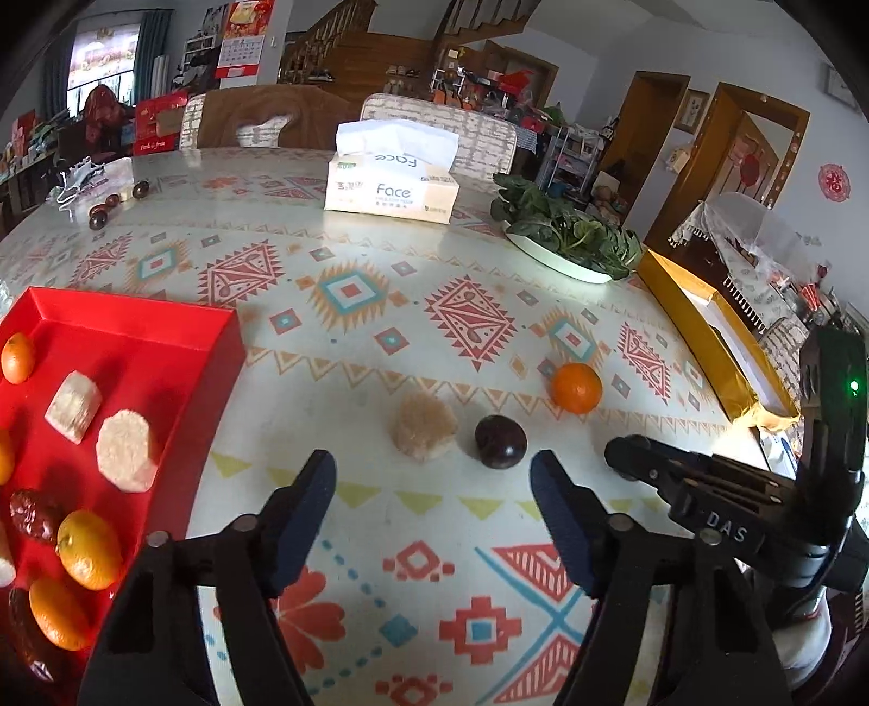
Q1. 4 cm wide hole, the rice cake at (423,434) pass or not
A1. Yes.

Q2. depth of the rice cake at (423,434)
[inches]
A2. 5.9 in.

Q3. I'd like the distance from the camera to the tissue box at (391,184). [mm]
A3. 299 mm.

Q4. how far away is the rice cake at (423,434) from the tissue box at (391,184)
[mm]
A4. 263 mm.

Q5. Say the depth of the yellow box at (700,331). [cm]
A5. 31.3 cm.

